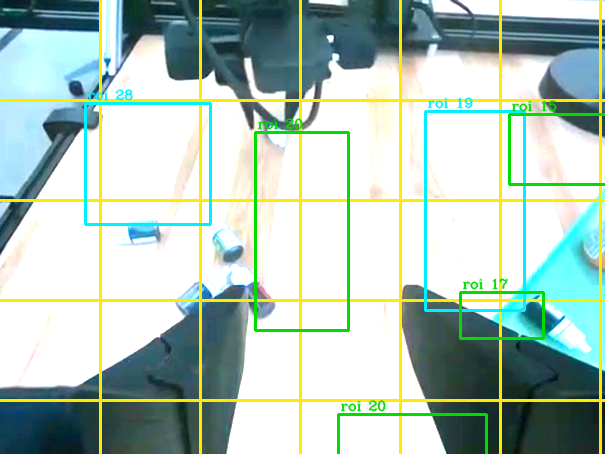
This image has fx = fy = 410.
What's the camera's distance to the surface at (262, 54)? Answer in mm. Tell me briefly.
About 311 mm.

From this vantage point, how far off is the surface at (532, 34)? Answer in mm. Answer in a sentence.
It's roughly 583 mm from the lens.

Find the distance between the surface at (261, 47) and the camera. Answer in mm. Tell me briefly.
About 314 mm.

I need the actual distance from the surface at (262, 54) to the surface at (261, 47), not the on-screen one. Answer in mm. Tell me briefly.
Straight line: 7 mm.

